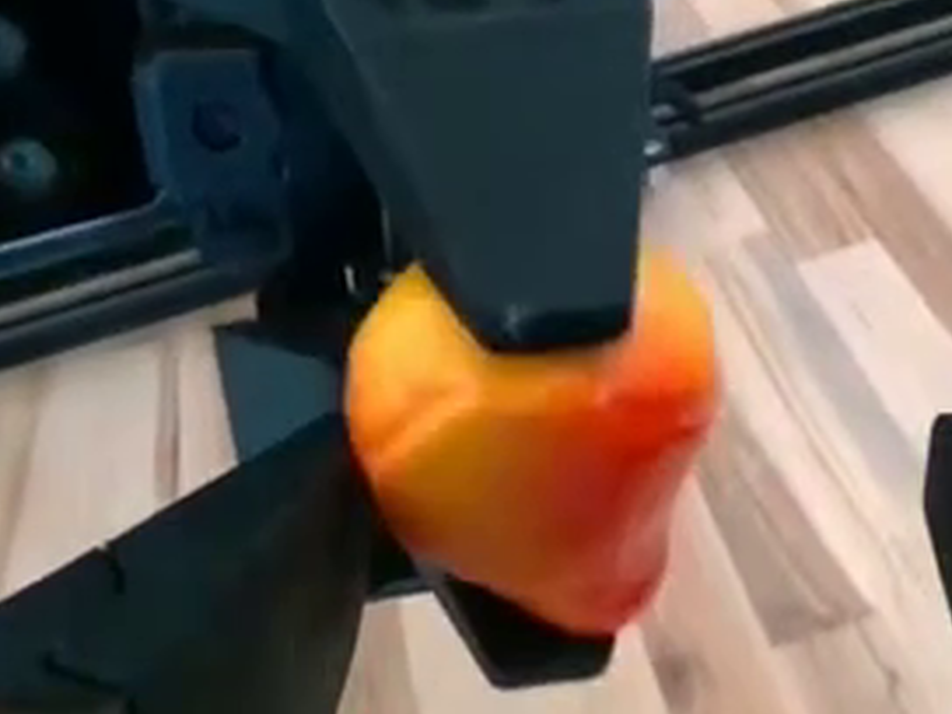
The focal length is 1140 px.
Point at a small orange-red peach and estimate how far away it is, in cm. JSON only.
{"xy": [526, 442], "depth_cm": 8.7}
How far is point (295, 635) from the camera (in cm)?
8.3
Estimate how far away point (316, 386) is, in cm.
15.1
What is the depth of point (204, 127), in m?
0.16
